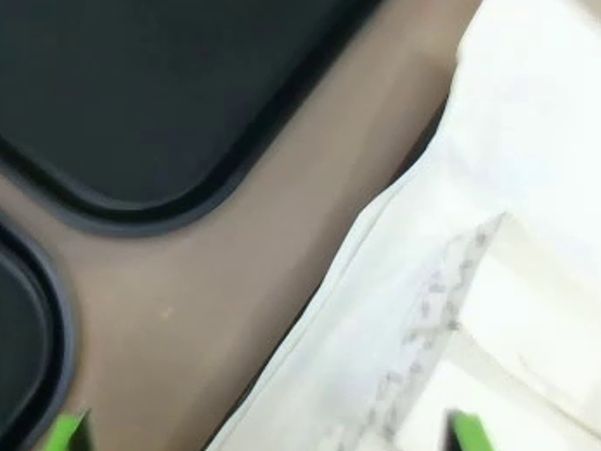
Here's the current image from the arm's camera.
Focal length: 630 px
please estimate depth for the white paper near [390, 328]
24.3 centimeters
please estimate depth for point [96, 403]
25.1 centimeters
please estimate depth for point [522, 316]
25.5 centimeters
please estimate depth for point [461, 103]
26.5 centimeters
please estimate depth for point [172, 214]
27.1 centimeters
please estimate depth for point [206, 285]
27.0 centimeters
